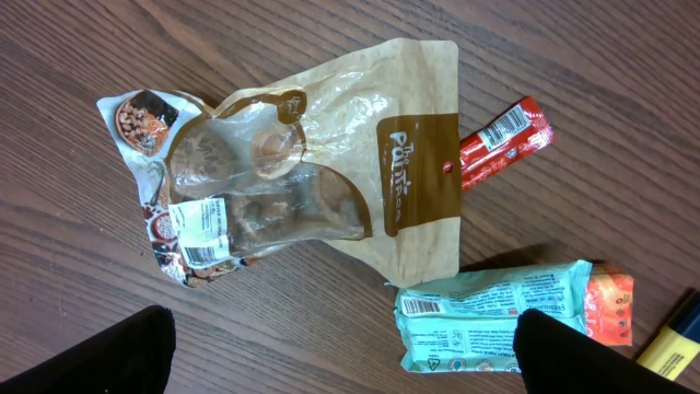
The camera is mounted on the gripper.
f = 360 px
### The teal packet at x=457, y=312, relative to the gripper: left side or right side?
Right

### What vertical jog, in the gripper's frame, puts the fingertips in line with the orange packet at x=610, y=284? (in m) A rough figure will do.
Down by 0.08 metres

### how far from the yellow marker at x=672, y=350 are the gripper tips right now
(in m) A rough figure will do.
0.30 metres

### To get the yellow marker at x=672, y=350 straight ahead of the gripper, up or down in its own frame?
Down

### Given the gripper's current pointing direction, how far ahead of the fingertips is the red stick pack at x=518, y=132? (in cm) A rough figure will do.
16 centimetres

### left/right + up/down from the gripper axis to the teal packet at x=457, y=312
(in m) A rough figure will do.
Right by 0.07 metres, down by 0.10 metres

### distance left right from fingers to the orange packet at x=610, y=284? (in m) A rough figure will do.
Right by 0.18 metres

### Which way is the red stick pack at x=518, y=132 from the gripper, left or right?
Right

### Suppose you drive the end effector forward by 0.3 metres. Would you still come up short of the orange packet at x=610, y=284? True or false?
False

